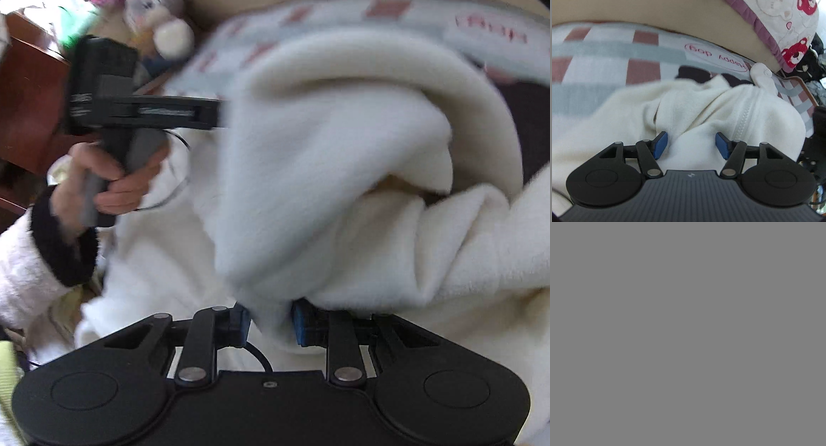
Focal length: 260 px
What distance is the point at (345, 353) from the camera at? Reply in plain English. The camera is 6 cm from the point at (345, 353).
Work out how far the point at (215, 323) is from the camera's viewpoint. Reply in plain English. I'd say 9 cm.
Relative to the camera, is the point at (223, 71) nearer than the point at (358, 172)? No.
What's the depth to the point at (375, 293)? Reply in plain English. I'd estimate 9 cm.
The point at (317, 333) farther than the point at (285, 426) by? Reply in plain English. Roughly 5 cm.
